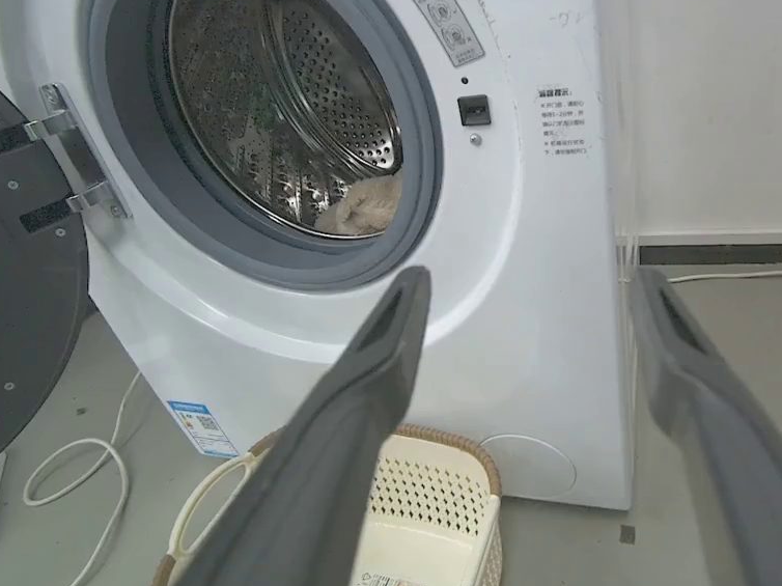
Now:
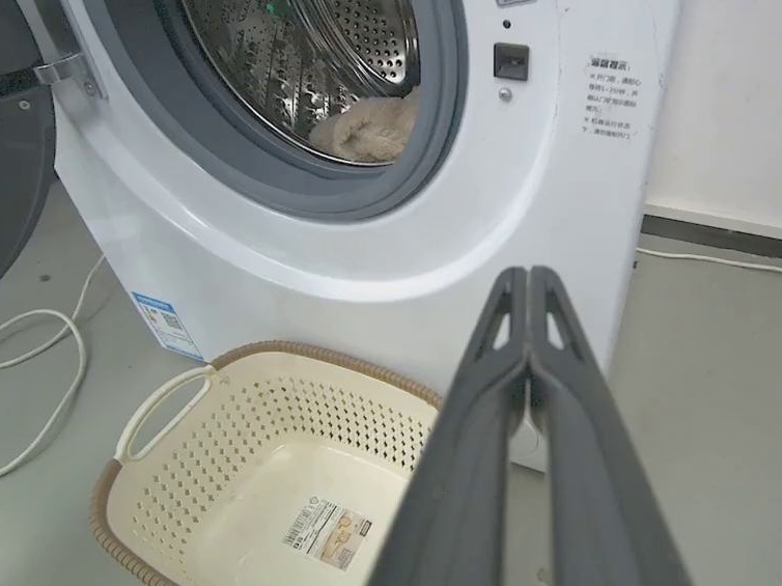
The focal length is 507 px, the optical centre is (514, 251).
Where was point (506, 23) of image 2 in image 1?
[464, 79]
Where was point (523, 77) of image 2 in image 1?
[487, 121]
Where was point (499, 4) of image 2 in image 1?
[455, 65]
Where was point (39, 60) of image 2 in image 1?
[70, 192]
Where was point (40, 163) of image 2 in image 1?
[77, 284]
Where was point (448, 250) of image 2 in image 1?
[452, 293]
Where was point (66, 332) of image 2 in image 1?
[107, 457]
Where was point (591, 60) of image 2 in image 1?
[538, 93]
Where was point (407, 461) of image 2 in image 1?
[451, 519]
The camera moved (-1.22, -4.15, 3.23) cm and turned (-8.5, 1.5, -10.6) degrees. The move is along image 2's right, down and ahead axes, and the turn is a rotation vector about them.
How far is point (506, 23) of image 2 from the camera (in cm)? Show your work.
In image 1: (464, 79)
Lens distortion: small
Corrected for the turn = (464, 79) rotated by (8.5, -1.5, 10.6) degrees = (489, -18)
Shift in y = -18 - 23 = -41 px
Pixels from centre = -18 - 251 = -269 px
Depth = (focal length * move down - pixels from centre * move ahead) / shift = (507 * (-4.15) - (-269) * 3.23) / (-41) = (-2104.05 - (-868.87)) / (-41) = -1235.18 / (-41) = 30.1 cm
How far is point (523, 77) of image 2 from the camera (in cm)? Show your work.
In image 1: (487, 121)
Lens distortion: small
Corrected for the turn = (487, 121) rotated by (8.5, -1.5, 10.6) degrees = (505, 33)
Shift in y = 33 - 77 = -44 px
Pixels from centre = 33 - 251 = -218 px
Depth = (focal length * move down - pixels from centre * move ahead) / shift = (507 * (-4.15) - (-218) * 3.23) / (-44) = (-2104.05 - (-704.14)) / (-44) = -1399.91 / (-44) = 31.8 cm
